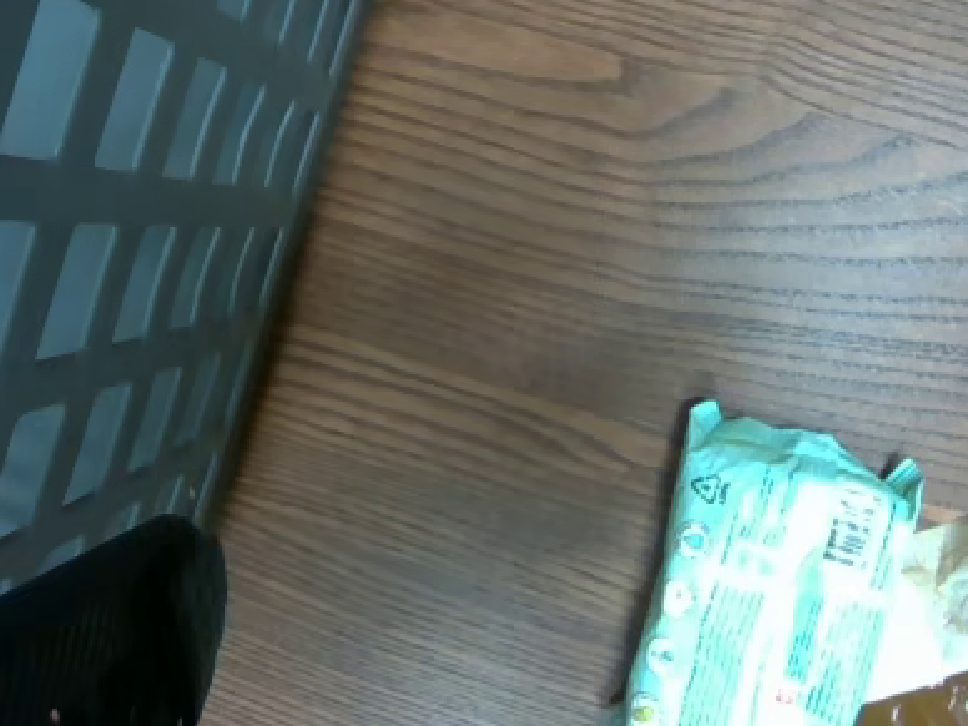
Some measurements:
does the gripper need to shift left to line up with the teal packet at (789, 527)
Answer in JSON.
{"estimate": false}
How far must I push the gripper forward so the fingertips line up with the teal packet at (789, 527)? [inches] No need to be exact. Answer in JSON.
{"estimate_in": 5}
